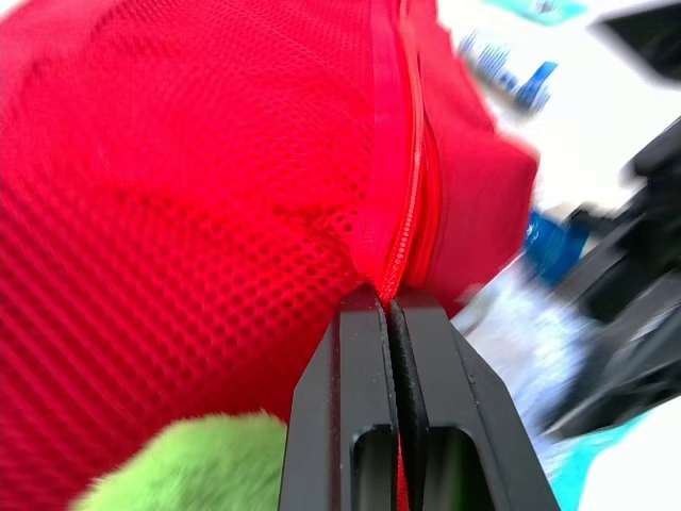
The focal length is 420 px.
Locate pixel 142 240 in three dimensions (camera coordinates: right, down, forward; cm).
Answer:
(-5.2, -0.4, 11.0)

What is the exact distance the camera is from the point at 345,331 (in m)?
0.073

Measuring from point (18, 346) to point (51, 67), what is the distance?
0.099 metres

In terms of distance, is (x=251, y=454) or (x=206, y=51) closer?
(x=251, y=454)

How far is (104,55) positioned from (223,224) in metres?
0.087

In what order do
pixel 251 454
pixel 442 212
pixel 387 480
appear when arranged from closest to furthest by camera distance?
1. pixel 387 480
2. pixel 251 454
3. pixel 442 212

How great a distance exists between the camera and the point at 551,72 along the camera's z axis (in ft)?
0.961

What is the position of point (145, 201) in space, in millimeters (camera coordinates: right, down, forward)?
(-53, -15, 113)

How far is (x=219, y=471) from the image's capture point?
0.079 meters

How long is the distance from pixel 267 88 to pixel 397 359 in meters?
0.101

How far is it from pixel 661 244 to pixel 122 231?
0.149 metres

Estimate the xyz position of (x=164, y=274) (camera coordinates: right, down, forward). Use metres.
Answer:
(-0.045, 0.005, 0.107)

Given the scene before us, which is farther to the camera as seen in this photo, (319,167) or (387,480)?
(319,167)

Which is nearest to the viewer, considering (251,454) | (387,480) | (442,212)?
(387,480)

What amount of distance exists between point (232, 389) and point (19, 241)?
0.225 ft

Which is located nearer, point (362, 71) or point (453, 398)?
point (453, 398)

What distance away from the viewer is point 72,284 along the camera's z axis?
10.5 cm

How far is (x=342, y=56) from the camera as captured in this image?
0.484ft

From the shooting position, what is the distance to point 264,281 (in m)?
0.106

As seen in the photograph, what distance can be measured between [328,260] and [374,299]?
25 millimetres

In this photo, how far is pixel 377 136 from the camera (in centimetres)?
12.4

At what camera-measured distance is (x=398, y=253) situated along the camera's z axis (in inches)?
3.98

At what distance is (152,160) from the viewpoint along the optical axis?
119 mm
